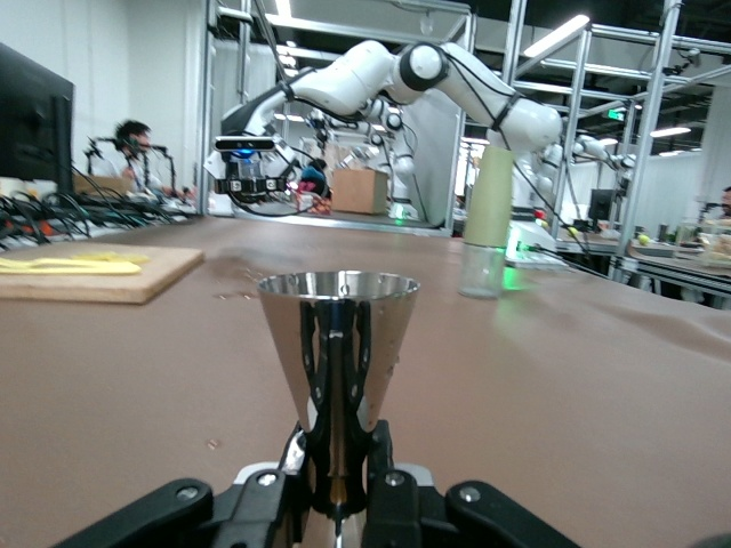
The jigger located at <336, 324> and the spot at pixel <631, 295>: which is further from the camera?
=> the spot at pixel <631, 295>
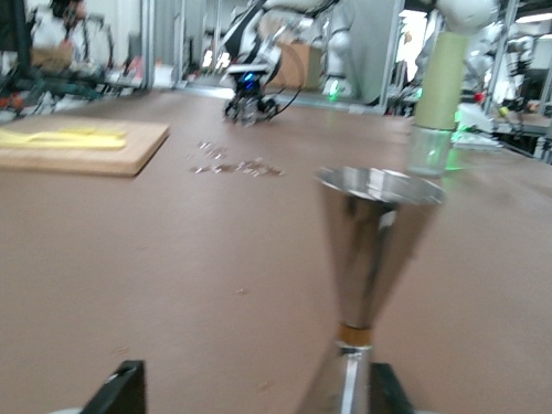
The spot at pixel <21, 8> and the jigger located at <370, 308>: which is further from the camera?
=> the spot at pixel <21, 8>
